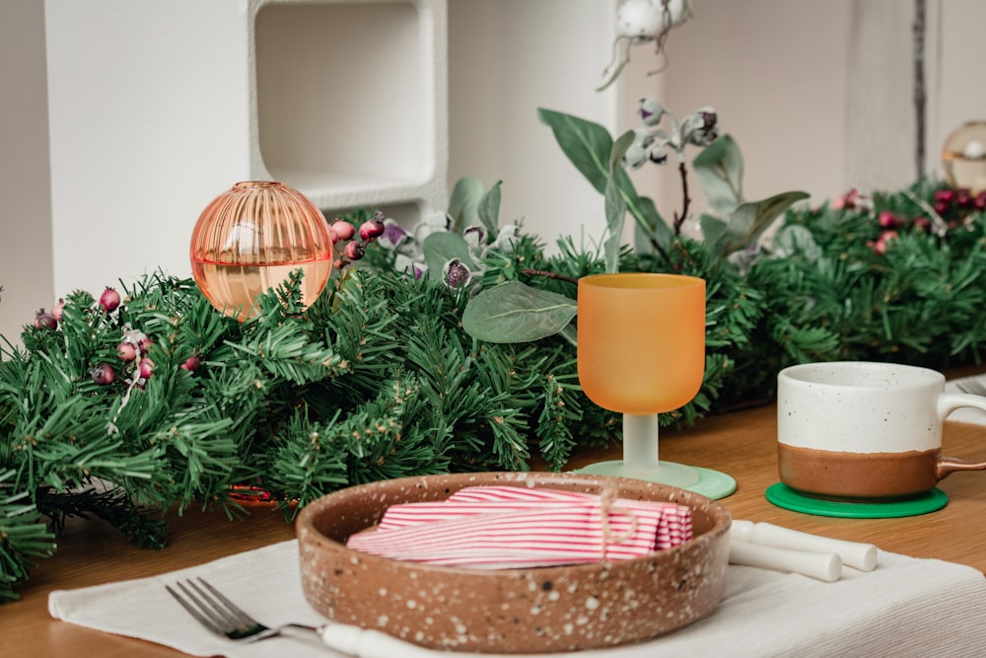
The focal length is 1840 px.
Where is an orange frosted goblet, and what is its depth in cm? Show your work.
Location: (645, 366)
Endpoints: (629, 273), (665, 482)
Size in pixels = √((665 − 629)² + (482 − 273)²) = 212 px
True size ≈ 13.2 cm
Depth = focal length × true size / size in pixels = 1840 × 13.2 / 212 = 114.6 cm
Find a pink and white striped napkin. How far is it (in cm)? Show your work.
Location: (524, 528)
Endpoints: (346, 543), (689, 525)
Size in pixels = √((689 − 346)² + (543 − 525)²) = 343 px
True size ≈ 17.6 cm
Depth = focal length × true size / size in pixels = 1840 × 17.6 / 343 = 94.4 cm
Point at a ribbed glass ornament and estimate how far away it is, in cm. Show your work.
Location: (259, 246)
Endpoints: (191, 268), (325, 222)
Size in pixels = √((325 − 191)² + (268 − 222)²) = 142 px
True size ≈ 8.8 cm
Depth = focal length × true size / size in pixels = 1840 × 8.8 / 142 = 114.0 cm
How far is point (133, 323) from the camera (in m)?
1.137
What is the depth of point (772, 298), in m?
1.417
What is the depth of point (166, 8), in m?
1.502
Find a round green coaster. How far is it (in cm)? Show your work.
Location: (853, 508)
Endpoints: (768, 498), (944, 506)
Size in pixels = √((944 − 768)² + (506 − 498)²) = 176 px
True size ≈ 10.9 cm
Depth = focal length × true size / size in pixels = 1840 × 10.9 / 176 = 114.0 cm
